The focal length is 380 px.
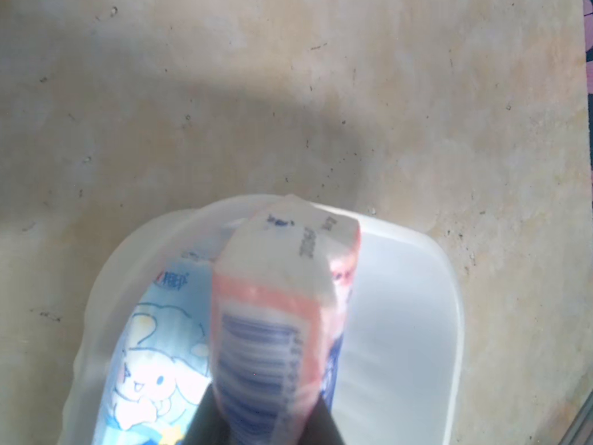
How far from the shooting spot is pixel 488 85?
0.30 meters

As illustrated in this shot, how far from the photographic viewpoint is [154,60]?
5.78 inches

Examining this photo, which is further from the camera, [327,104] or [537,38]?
[537,38]

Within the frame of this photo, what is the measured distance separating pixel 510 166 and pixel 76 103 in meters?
0.33

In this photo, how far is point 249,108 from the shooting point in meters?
0.18

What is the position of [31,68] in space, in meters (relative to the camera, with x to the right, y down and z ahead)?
(-0.093, -0.050, 0.122)

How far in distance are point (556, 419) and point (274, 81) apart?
0.47 m

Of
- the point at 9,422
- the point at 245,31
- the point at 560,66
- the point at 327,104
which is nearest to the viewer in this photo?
the point at 9,422

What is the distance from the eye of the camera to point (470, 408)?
33.5cm

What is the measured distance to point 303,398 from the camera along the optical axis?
0.245ft

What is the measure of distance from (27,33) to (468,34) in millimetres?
280

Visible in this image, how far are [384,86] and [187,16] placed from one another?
127mm

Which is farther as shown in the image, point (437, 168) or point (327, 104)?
point (437, 168)

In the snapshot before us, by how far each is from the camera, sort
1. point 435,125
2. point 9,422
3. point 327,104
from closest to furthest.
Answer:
1. point 9,422
2. point 327,104
3. point 435,125

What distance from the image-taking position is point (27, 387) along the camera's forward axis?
0.14m

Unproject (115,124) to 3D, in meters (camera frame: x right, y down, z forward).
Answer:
(-0.071, -0.036, 0.142)

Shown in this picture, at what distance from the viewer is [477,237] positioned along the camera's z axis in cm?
31.4

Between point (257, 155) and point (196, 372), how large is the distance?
0.312ft

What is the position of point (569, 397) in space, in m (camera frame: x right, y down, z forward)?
(0.302, 0.179, 0.473)

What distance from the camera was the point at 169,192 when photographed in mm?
159

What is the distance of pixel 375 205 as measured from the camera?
9.35 inches

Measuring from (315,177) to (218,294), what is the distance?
13.9 cm
